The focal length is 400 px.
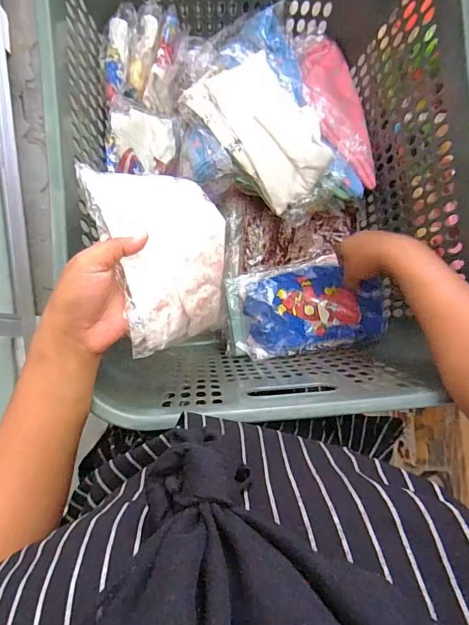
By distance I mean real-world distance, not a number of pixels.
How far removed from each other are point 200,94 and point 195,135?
4.9cm

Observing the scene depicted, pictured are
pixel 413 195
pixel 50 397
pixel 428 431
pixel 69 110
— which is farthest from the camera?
pixel 428 431

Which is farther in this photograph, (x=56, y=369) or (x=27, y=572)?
(x=56, y=369)

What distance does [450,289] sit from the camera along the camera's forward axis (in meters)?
0.359

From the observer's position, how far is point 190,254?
363mm

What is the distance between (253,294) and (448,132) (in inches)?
11.76

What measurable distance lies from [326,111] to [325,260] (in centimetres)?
20.1

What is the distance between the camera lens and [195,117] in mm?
519

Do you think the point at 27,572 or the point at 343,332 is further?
the point at 343,332

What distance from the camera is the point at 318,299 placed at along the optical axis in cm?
56.9

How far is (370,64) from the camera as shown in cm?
57.5

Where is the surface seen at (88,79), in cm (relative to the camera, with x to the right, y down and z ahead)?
(-17.2, -27.5, 46.7)

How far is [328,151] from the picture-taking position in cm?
51.0

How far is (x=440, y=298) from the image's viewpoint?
1.167 ft

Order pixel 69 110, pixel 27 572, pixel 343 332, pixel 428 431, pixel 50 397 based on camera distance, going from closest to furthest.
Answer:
pixel 27 572
pixel 50 397
pixel 69 110
pixel 343 332
pixel 428 431

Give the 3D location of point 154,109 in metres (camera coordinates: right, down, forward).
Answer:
(-0.110, -0.278, 0.543)

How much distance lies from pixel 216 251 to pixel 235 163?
0.621 feet

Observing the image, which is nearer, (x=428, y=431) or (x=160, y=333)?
(x=160, y=333)

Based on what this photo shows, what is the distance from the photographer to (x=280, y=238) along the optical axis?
1.972 feet

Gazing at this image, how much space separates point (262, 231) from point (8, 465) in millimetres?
432

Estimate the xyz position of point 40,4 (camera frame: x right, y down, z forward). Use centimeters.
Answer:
(-18.1, -28.7, 36.8)

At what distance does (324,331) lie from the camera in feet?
1.899

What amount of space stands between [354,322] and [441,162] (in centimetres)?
22.5
